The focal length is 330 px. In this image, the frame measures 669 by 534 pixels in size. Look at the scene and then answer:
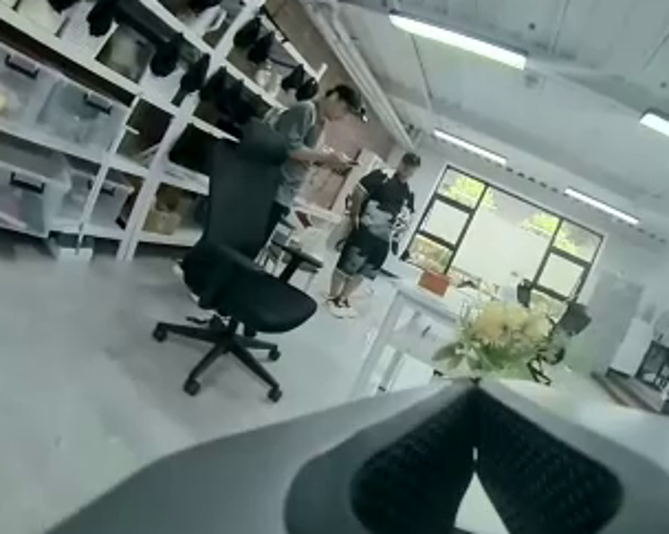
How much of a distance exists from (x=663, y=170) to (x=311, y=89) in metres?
3.798

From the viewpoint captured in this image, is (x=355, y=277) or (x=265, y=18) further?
(x=355, y=277)

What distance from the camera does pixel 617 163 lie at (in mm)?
2780

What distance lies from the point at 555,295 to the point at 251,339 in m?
4.231

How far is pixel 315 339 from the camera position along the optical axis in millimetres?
2469

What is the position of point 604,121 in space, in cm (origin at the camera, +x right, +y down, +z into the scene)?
(252.2, -140.1, 225.8)

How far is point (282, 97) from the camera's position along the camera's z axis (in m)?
2.783

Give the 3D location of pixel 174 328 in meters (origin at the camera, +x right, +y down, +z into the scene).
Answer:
(-0.764, 0.297, 1.652)

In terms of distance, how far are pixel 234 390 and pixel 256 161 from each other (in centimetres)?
105.2

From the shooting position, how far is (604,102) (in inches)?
70.96

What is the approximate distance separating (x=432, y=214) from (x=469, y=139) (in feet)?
4.196

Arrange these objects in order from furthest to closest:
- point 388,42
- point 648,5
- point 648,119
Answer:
point 388,42 → point 648,119 → point 648,5

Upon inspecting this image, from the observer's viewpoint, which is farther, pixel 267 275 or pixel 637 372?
pixel 637 372

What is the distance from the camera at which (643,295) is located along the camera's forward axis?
3.634 m

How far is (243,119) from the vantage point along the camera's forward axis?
245.0 cm

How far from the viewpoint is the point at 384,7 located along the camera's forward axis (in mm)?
2564

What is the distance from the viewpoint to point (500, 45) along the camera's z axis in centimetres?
181.9

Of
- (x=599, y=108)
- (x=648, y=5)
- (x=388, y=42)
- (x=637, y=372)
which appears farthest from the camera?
(x=637, y=372)

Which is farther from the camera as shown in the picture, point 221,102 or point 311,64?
point 311,64

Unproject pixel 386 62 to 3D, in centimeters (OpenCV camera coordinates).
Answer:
(51.8, -267.0, 386.1)

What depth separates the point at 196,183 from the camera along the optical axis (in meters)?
2.529

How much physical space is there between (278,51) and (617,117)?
3.101m

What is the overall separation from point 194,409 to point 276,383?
391mm
